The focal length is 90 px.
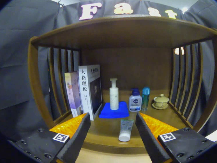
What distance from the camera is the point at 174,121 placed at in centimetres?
29.4

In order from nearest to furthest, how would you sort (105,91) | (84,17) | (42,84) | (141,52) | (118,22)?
(118,22) < (141,52) < (105,91) < (42,84) < (84,17)

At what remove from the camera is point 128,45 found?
0.420 meters

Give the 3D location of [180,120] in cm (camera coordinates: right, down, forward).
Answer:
(30.5, 20.0, 28.4)

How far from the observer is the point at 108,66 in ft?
1.703

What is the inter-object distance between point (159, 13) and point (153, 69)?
110.4 centimetres

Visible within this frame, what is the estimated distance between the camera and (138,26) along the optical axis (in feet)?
0.610

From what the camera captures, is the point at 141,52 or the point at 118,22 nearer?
the point at 118,22

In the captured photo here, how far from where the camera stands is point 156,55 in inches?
17.63

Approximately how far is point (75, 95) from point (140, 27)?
0.358m

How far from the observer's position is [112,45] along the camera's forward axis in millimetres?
407

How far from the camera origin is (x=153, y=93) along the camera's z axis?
49.3cm

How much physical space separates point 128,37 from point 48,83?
81.2 centimetres

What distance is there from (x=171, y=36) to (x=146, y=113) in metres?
0.396

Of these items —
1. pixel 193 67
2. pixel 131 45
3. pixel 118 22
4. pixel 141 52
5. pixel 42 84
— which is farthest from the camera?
pixel 42 84

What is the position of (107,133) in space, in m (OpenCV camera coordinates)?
(-0.009, 0.219, 0.294)

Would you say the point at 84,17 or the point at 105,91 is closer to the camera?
the point at 105,91

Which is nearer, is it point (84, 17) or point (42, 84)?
point (42, 84)

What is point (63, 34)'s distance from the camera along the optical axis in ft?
0.691

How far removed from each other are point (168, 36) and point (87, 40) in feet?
0.916

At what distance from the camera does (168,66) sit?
443 mm

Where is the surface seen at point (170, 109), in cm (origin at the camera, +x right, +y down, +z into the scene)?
(32.0, 17.4, 39.2)

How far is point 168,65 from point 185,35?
284mm
